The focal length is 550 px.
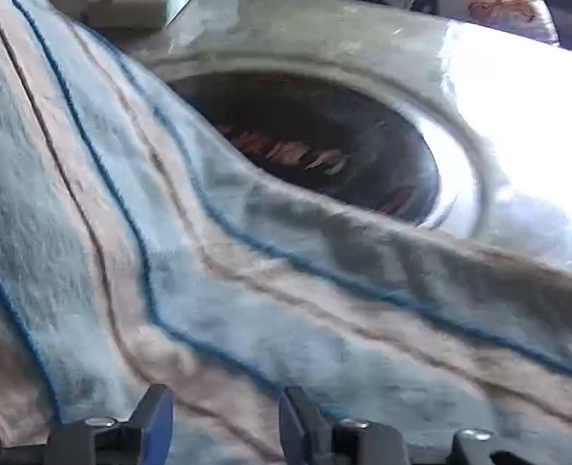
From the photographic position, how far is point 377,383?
0.190 metres

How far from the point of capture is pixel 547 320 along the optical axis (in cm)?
21.1

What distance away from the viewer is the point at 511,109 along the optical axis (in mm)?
401

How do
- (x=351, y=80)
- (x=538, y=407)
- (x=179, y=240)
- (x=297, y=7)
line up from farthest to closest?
(x=297, y=7), (x=351, y=80), (x=179, y=240), (x=538, y=407)

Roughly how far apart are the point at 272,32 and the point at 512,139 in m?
0.250

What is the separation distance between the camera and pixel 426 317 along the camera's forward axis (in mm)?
218

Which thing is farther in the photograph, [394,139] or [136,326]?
[394,139]

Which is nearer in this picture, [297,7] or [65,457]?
[65,457]

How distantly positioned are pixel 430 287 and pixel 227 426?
0.105 meters

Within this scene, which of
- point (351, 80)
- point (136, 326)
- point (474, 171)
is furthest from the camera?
point (351, 80)

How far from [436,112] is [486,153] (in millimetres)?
58

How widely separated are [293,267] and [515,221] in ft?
0.434

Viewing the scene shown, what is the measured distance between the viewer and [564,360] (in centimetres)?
19.7

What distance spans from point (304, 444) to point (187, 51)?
1.372 ft

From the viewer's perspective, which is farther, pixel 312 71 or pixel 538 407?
pixel 312 71

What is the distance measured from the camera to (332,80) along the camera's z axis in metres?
0.417

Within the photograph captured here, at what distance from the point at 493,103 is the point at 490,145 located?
0.240 feet

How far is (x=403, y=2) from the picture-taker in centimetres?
138.4

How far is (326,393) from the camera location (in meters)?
0.186

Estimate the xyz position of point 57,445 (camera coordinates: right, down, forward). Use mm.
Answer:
(-36, 34, 78)

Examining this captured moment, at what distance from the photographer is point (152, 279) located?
0.716ft

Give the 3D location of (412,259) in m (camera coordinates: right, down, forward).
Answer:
(0.056, 0.011, 0.239)

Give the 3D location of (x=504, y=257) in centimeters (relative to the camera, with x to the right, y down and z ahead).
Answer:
(9.8, 1.0, 23.4)
